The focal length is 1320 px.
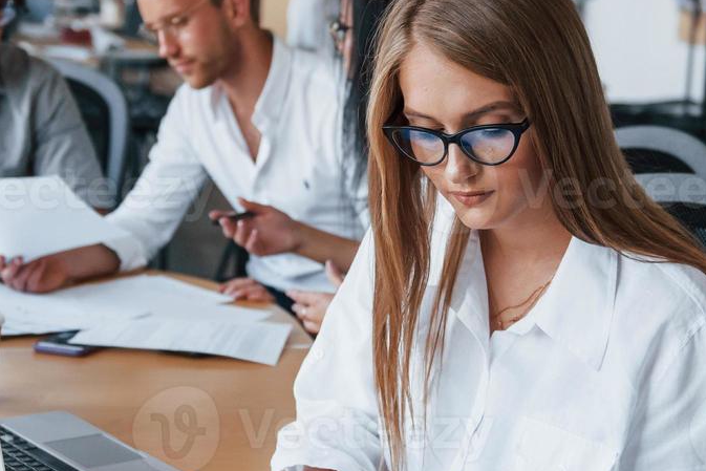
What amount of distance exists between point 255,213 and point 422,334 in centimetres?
92

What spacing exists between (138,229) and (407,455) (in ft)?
4.16

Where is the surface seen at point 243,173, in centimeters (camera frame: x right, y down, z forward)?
(-22, -13, 270)

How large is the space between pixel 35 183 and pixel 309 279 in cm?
75

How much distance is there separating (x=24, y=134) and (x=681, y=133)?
137 centimetres

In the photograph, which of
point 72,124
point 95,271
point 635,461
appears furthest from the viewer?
point 72,124

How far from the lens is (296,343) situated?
199 centimetres

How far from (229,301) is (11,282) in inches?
14.3

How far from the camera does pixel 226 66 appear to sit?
266cm

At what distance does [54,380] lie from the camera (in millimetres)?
1747

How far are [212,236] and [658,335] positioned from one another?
2386 mm

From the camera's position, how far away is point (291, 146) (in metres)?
2.66

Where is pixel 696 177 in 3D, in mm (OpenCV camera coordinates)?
(398, -67, 1573)

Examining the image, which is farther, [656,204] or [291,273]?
[291,273]

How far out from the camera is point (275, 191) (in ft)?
8.80

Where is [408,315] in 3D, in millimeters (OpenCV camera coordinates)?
(56, 82, 1362)

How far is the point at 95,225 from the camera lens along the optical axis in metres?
2.13

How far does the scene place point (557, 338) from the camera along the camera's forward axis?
1.28 metres

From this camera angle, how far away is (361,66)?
85.6 inches

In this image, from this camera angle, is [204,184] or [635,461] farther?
[204,184]

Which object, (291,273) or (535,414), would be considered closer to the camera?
(535,414)

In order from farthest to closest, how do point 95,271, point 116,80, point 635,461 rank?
point 116,80 → point 95,271 → point 635,461

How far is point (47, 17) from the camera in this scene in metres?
3.51
